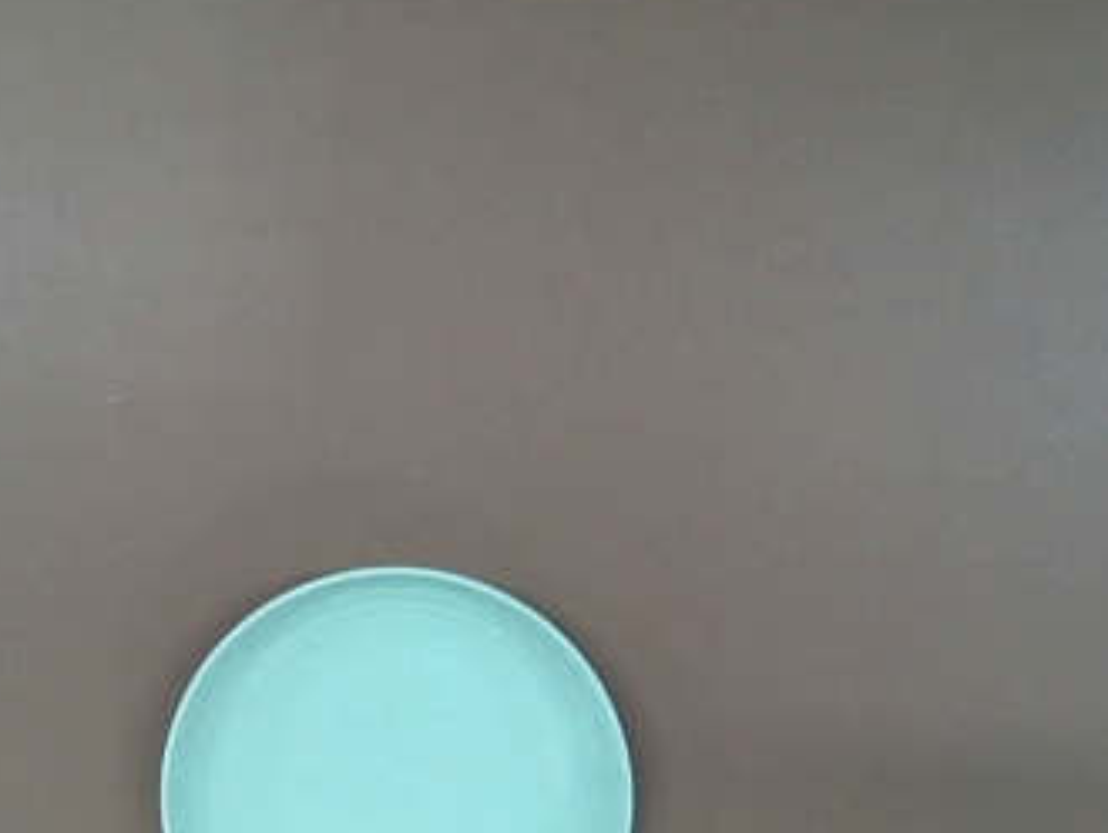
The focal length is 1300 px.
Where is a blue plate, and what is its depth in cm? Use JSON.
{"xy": [397, 777], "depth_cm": 56.2}
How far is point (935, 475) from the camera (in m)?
0.55
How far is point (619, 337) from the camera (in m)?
0.55
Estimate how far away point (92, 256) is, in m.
0.55
